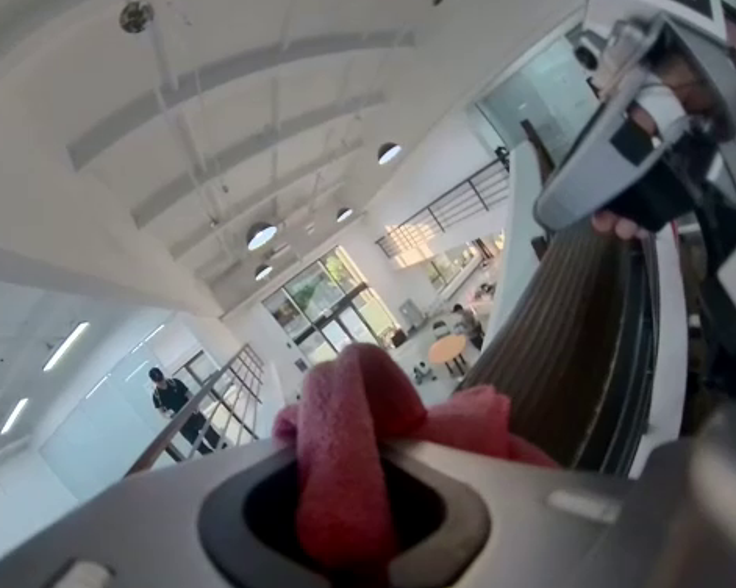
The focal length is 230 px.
### What is the distance between the spot at pixel (317, 276) and the spot at pixel (200, 291), measured point to point? [metres] Format: JSON
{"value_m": 4.09}

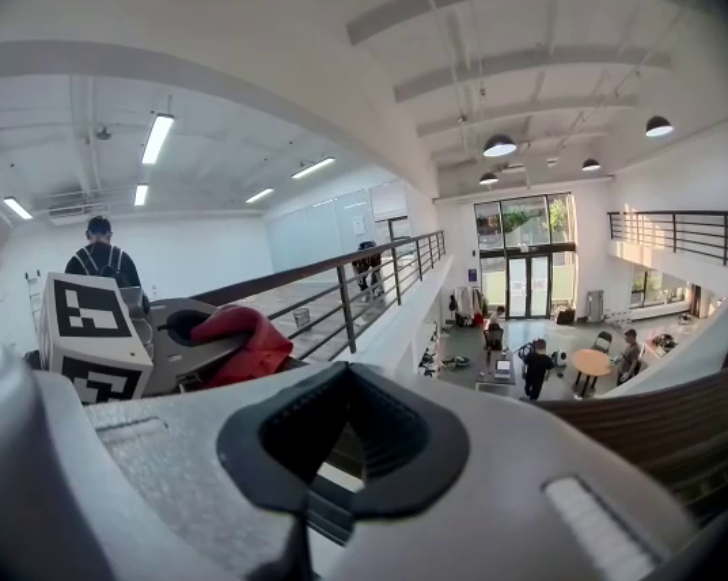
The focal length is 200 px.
### What is the distance between the spot at pixel (198, 334) and the spot at pixel (200, 164), measured point to point? [metres] Format: JSON
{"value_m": 5.85}

